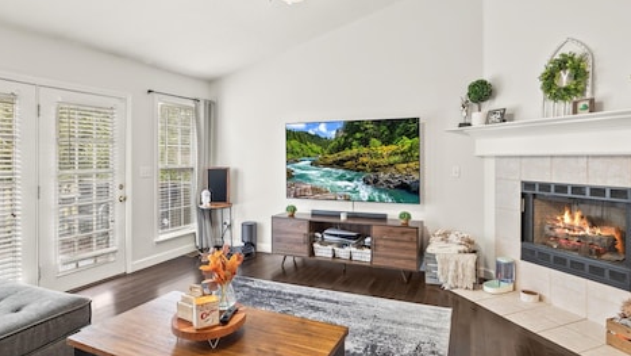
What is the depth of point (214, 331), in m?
1.630
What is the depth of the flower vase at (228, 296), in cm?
179.0
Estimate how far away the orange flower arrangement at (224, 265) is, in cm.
172.9
